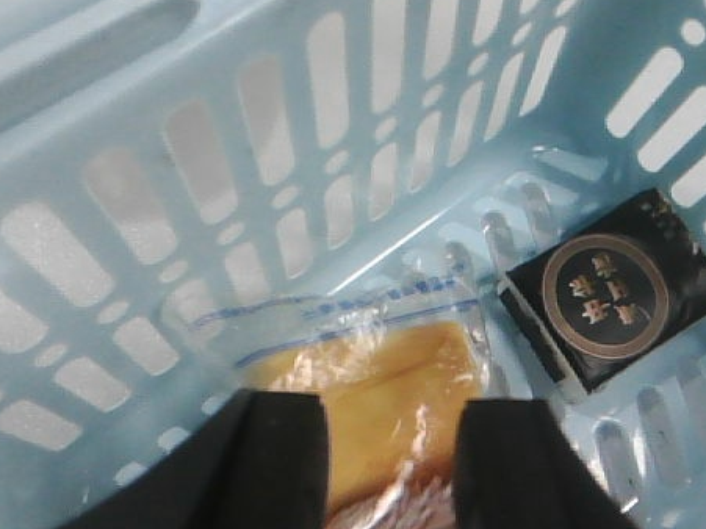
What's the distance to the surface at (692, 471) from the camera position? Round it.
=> roughly 11 in
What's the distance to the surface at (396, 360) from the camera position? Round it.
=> roughly 10 in
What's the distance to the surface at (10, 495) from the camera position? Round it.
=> roughly 9 in
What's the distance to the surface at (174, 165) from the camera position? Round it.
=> roughly 7 in
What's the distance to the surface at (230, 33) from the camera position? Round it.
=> roughly 6 in
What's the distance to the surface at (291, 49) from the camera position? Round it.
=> roughly 7 in
